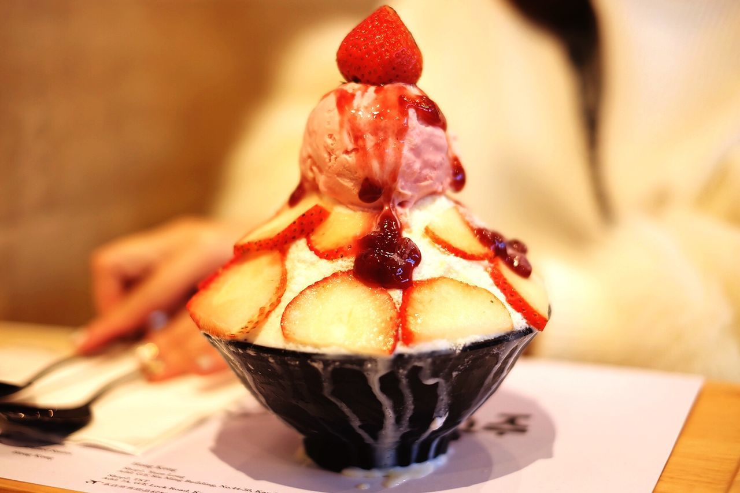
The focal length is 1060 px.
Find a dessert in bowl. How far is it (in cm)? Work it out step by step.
Pixel: (373, 277)
Edge pixels: (365, 466), (384, 7)
Size in pixels = sqrt((384 - 365)^2 + (466 - 7)^2) = 459 px
Physical size ≈ 20.8 cm
Distance from the camera = focal length * physical size / size in pixels = 1060 * 20.8 / 459 = 48.0 cm
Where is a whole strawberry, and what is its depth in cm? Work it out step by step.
Pixel: (380, 51)
Edge pixels: (337, 52), (419, 50)
Size in pixels = sqrt((419 - 337)^2 + (52 - 50)^2) = 82 px
Physical size ≈ 3.8 cm
Distance from the camera = focal length * physical size / size in pixels = 1060 * 3.8 / 82 = 49.1 cm
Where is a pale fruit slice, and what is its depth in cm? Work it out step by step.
Pixel: (343, 317)
Edge pixels: (285, 311), (398, 321)
Size in pixels = sqrt((398 - 285)^2 + (321 - 311)^2) = 113 px
Physical size ≈ 4.9 cm
Distance from the camera = focal length * physical size / size in pixels = 1060 * 4.9 / 113 = 46.0 cm
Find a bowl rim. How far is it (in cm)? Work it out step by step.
Pixel: (394, 355)
Edge pixels: (208, 337), (536, 332)
Size in pixels = sqrt((536 - 208)^2 + (337 - 332)^2) = 328 px
Physical size ≈ 14.3 cm
Distance from the camera = focal length * physical size / size in pixels = 1060 * 14.3 / 328 = 46.2 cm
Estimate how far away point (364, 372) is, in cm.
45.0
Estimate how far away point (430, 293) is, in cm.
46.2
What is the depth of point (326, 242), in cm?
48.2
